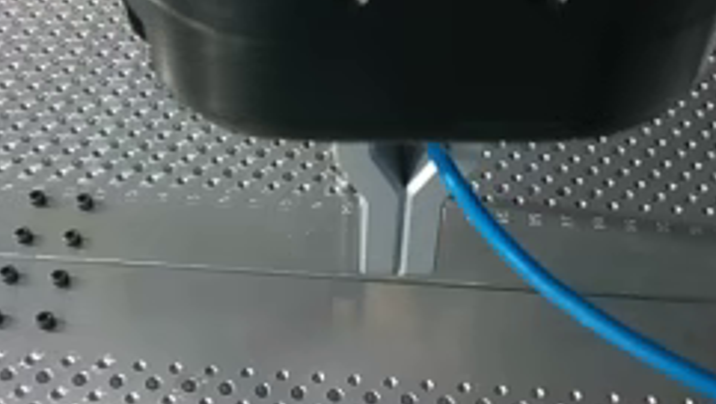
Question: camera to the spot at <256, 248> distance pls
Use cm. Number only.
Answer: 55

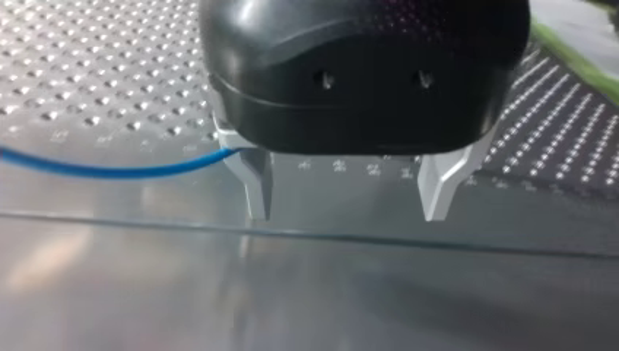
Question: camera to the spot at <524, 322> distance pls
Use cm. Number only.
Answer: 19

